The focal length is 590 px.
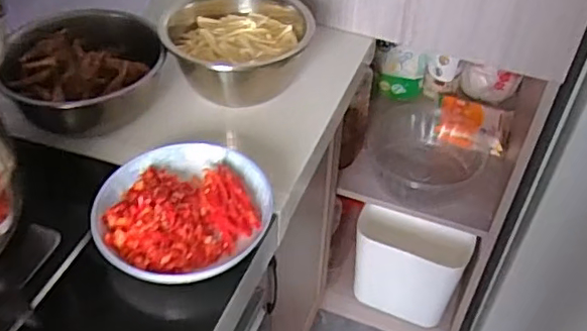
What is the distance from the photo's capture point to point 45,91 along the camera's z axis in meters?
0.724

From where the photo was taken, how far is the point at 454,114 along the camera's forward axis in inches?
48.74

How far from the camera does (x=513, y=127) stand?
1220 mm

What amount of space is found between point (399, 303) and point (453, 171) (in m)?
0.328

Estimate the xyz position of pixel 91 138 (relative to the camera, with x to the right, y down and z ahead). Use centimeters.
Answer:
(-24.7, -3.3, 71.6)

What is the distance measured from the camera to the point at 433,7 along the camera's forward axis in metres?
0.814

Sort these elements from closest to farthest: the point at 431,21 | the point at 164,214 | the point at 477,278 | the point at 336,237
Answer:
the point at 164,214, the point at 431,21, the point at 477,278, the point at 336,237

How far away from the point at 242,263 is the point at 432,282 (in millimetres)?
764

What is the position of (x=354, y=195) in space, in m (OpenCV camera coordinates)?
(0.124, 0.060, 1.188)

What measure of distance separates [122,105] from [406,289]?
2.592ft

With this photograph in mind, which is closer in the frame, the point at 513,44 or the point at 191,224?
the point at 191,224

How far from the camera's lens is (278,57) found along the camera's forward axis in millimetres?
742

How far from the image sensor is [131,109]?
2.434ft

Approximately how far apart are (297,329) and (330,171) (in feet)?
1.167

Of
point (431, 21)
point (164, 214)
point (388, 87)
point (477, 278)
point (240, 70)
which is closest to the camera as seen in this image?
point (164, 214)

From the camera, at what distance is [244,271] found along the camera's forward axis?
22.69 inches

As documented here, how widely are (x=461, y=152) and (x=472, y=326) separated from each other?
372 mm

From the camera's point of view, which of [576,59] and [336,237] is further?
[336,237]

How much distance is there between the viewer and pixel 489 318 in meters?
1.214

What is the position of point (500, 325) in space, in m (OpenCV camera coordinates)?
(0.434, 0.334, 1.227)

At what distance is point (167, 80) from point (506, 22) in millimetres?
456

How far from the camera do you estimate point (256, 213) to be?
604 mm

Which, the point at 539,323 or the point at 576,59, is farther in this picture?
the point at 539,323
